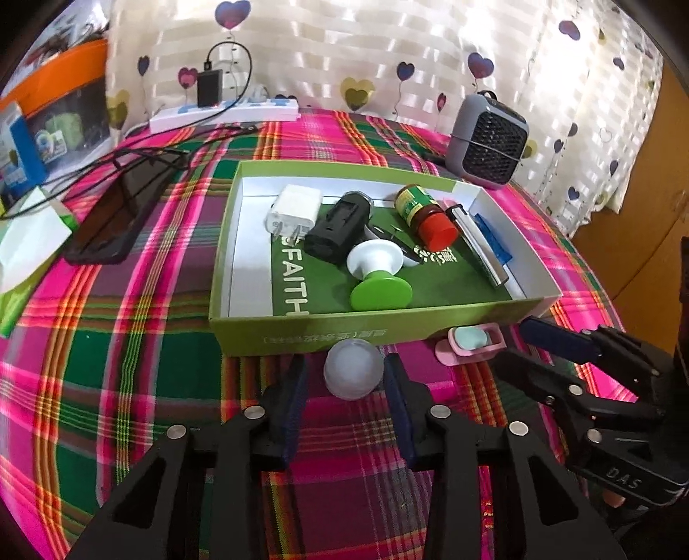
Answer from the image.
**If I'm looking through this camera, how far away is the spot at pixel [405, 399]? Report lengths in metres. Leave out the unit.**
0.085

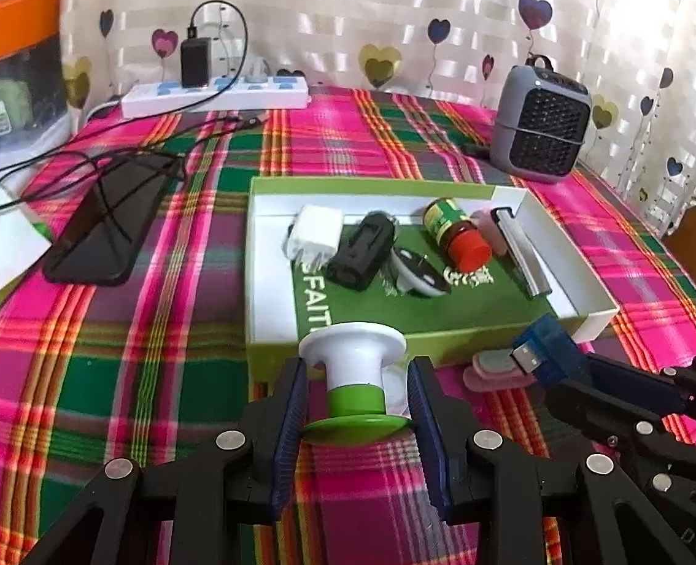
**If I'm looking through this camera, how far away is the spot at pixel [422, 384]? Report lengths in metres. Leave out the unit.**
0.102

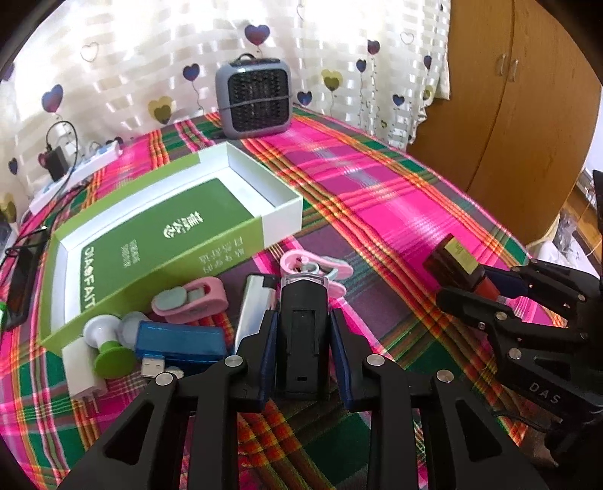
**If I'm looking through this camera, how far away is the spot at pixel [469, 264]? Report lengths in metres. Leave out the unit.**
0.119

